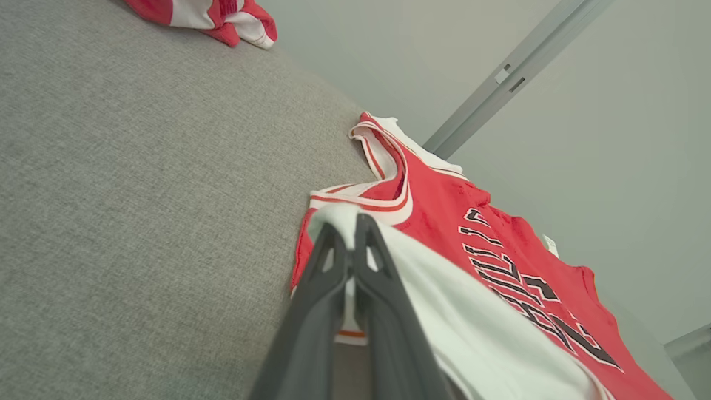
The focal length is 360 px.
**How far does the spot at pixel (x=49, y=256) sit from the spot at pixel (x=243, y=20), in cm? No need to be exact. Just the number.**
28

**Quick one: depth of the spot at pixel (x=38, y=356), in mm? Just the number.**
112

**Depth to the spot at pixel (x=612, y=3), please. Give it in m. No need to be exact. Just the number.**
0.57

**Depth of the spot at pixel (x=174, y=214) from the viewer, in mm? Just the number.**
174

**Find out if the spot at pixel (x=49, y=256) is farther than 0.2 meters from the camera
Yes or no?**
No.

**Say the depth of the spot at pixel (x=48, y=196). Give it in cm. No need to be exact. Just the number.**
14

